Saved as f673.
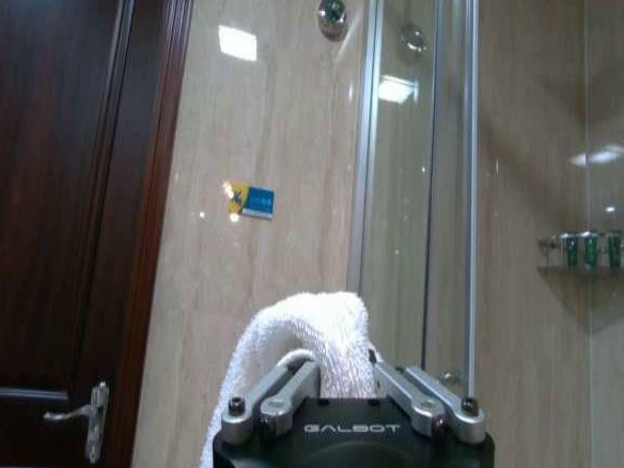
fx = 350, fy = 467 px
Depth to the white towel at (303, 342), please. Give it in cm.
18.1
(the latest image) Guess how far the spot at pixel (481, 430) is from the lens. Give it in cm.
12.2
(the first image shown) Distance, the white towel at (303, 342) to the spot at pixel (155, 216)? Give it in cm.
80.7
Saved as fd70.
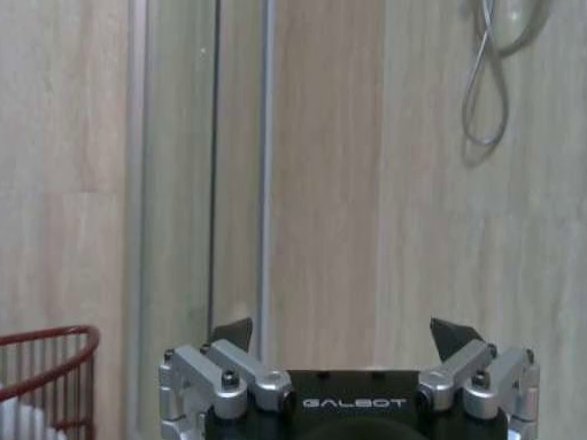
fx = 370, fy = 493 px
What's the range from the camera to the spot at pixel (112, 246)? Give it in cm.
83.1
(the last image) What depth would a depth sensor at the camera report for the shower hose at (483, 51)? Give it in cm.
105.6
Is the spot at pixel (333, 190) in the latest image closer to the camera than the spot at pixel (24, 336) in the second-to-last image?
No
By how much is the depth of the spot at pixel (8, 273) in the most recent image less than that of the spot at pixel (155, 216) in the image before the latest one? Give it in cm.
14.5
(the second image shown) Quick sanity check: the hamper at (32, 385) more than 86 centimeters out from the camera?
No
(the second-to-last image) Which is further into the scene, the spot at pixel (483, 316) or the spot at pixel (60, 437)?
spot at pixel (483, 316)
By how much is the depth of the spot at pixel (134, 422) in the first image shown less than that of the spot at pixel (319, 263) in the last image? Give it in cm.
37.0
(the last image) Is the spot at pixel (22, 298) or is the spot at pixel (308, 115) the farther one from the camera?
spot at pixel (308, 115)
